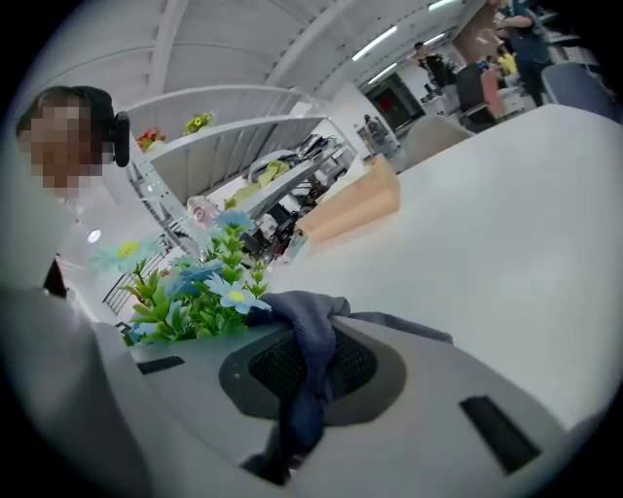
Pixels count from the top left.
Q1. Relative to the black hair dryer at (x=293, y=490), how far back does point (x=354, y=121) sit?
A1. Black hair dryer not visible

Q2. How far does the camera sit from the dark blue-grey cloth at (x=307, y=360)?
A2. 8.2 centimetres

